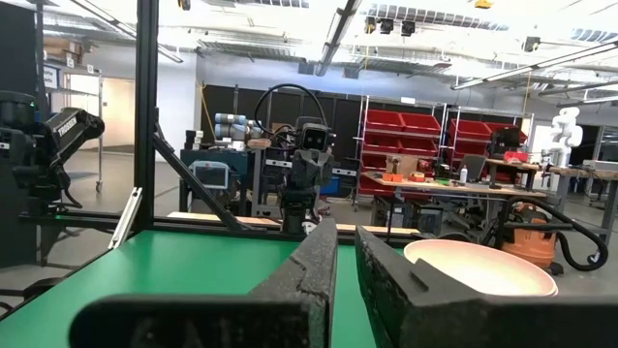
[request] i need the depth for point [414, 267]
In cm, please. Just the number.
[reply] 7.1
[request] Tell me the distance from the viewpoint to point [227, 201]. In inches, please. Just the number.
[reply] 109.6
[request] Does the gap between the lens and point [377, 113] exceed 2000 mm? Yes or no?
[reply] yes
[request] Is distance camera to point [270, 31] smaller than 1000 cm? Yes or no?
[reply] yes
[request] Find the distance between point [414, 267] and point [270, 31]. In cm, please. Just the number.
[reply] 473.3
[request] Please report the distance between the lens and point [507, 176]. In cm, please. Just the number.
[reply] 355.4
